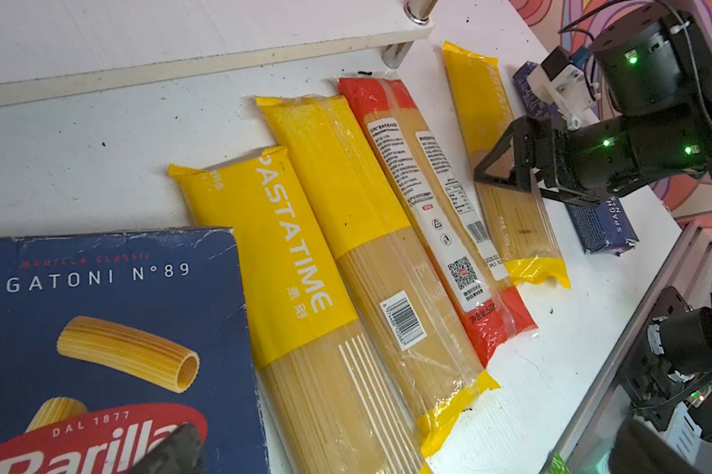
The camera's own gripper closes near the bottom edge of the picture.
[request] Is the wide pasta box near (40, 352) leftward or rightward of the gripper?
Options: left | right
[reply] left
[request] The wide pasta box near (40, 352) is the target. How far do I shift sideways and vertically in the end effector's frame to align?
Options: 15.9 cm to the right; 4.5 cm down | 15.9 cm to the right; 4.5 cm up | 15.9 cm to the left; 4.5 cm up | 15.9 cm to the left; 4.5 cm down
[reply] 15.9 cm to the left; 4.5 cm down
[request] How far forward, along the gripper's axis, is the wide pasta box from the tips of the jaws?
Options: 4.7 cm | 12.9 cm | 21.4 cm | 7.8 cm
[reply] 7.8 cm
